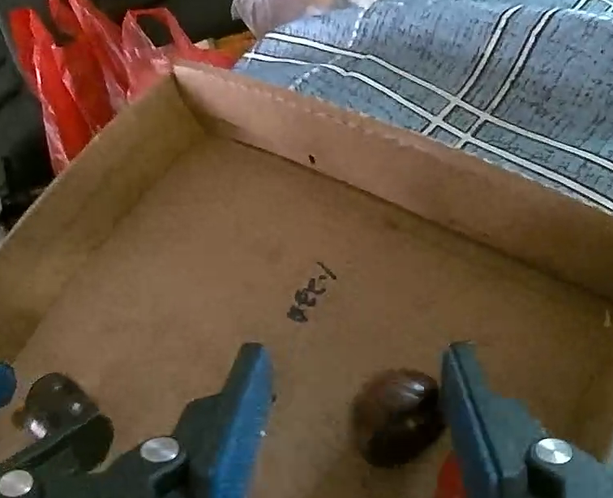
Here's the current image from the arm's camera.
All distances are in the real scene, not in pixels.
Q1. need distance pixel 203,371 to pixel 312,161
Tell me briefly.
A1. 8.8 cm

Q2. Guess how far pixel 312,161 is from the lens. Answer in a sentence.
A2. Its depth is about 19.2 cm.

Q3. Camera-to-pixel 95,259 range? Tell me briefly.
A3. 20.2 cm.

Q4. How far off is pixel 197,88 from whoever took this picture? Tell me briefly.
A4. Roughly 20.2 cm from the viewpoint.

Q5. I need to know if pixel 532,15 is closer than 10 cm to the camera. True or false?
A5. False

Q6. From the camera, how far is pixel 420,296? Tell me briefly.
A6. 15.9 cm.

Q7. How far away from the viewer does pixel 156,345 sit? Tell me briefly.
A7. Estimated at 17.3 cm.

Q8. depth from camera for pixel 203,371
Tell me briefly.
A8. Roughly 16.4 cm.

